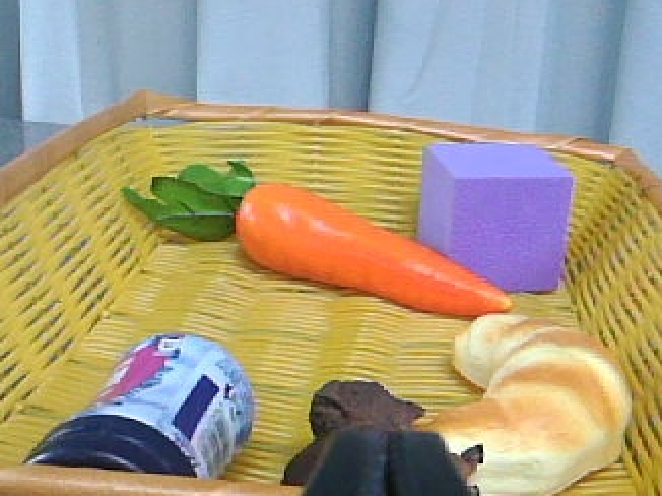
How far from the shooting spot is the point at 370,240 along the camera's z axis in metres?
0.470

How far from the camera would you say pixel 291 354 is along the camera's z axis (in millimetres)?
416

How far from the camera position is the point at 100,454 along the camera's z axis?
24.6cm

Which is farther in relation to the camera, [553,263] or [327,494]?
[553,263]

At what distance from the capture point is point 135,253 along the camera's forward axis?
1.580 feet

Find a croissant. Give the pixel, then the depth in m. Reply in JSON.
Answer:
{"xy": [543, 399], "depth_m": 0.319}

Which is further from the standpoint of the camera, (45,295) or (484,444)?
(45,295)

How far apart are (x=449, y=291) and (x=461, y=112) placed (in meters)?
0.313

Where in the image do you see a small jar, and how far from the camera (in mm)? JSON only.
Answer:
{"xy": [157, 409], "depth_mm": 270}

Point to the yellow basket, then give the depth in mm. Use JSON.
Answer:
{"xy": [7, 486], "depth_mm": 198}

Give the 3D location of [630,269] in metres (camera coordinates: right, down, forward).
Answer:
(0.135, 0.010, 0.446)

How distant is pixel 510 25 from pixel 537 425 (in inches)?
18.01

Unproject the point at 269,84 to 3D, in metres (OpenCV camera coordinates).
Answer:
(-0.046, -0.121, 0.747)

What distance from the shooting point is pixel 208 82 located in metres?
0.758

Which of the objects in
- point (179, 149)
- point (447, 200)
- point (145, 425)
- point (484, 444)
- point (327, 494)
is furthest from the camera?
point (179, 149)

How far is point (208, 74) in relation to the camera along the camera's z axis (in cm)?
75.6

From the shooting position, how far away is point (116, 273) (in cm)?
45.7

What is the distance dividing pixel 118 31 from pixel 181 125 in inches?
10.33

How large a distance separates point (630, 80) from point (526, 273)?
0.967 ft

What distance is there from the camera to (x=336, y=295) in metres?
0.473
